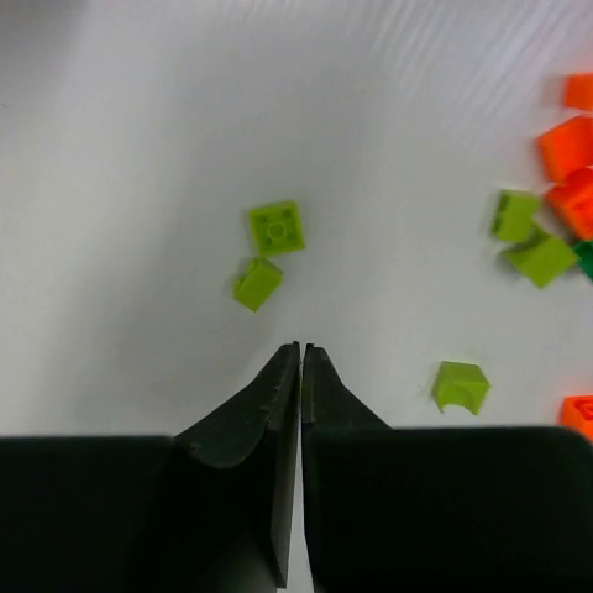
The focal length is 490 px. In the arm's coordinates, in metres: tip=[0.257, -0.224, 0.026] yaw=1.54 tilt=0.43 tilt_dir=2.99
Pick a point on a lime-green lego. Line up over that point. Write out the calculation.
Lime-green lego: at (262, 277)
Spot straight below the gripper: (299, 315)
Offset right in the image ≈ -0.012 m
Offset up in the image ≈ 0.019 m
Image right, in the arm's axes = (cos(yaw), sin(yaw)) = (cos(1.54), sin(1.54)) = (0.031, 1.000)
Image up, in the arm's axes = (-sin(yaw), cos(yaw)) = (-1.000, 0.031)
Move = offset right × image right + offset up × image up = -0.012 × (0.031, 1.000) + 0.019 × (-1.000, 0.031) = (-0.019, -0.011) m
Goal = tip + move = (0.257, -0.224) + (-0.019, -0.011) = (0.238, -0.235) m
Distance to move = √((-0.019)² + (-0.011)²) = 0.022 m
Lined up to begin with (within 0.02 m)? 0.022 ≥ 0.02, so no
